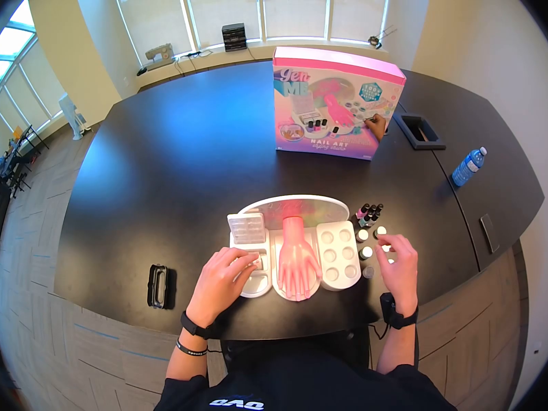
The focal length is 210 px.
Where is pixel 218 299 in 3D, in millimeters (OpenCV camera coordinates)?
(-89, 156, 313)

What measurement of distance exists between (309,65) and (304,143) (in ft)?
0.822

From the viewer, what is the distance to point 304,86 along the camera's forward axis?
42.5cm

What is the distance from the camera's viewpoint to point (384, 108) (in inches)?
17.24

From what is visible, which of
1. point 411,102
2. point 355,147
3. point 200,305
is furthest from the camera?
point 411,102

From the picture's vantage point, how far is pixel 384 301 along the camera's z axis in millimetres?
363

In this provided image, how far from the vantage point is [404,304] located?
0.299 meters

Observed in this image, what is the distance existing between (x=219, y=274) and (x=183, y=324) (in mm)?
133

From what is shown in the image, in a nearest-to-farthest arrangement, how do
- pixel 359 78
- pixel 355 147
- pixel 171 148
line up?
pixel 359 78 → pixel 355 147 → pixel 171 148

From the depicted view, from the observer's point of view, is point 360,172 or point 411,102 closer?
point 360,172

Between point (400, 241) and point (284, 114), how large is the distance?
40.9 cm

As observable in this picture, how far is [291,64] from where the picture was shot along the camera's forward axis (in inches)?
15.01

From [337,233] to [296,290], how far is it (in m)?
0.160

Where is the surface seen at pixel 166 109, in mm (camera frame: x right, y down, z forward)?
(-1004, -906, 1647)

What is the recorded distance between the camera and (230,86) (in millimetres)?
1587

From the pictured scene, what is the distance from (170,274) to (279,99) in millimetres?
518

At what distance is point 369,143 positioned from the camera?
55.8cm

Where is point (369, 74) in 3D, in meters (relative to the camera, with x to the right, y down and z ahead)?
(0.217, -0.291, 0.368)

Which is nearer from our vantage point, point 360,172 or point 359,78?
point 359,78

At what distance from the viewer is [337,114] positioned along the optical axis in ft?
1.584

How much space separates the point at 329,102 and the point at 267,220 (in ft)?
1.064

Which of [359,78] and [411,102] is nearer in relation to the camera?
[359,78]

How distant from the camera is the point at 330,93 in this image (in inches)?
17.04
